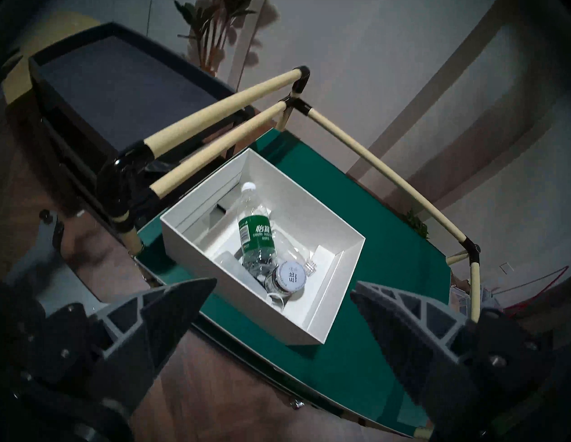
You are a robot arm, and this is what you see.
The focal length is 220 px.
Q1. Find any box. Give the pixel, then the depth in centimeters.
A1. (x=307, y=197), 43 cm

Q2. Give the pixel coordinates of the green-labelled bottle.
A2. (x=256, y=235)

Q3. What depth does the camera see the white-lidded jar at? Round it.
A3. around 38 cm

